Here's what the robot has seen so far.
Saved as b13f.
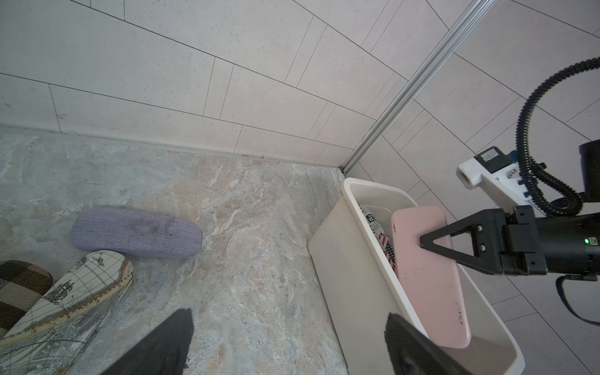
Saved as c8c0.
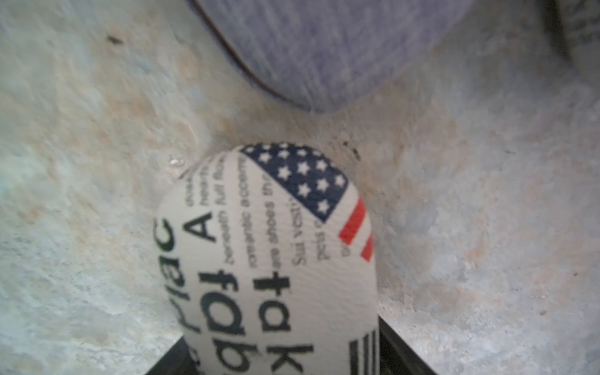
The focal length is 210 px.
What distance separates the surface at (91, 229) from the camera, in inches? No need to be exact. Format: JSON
{"estimate_in": 3}
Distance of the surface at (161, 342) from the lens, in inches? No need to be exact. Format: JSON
{"estimate_in": 4}
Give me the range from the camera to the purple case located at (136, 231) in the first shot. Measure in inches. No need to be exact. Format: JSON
{"estimate_in": 12}
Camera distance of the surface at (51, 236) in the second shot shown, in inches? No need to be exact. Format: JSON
{"estimate_in": 3}
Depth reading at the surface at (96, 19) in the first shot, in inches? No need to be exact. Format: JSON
{"estimate_in": 12}
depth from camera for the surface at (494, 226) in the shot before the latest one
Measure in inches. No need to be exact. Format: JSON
{"estimate_in": 10}
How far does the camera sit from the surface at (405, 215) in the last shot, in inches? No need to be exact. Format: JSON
{"estimate_in": 3}
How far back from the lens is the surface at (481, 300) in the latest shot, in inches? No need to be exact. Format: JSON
{"estimate_in": 4}
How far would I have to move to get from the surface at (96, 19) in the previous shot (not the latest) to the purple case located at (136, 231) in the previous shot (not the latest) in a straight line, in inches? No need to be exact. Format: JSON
{"estimate_in": 12}
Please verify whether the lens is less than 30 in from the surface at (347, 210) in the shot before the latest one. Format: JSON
{"estimate": true}
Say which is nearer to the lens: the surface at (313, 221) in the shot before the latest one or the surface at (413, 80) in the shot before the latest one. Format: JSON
{"estimate": "surface at (313, 221) in the shot before the latest one"}
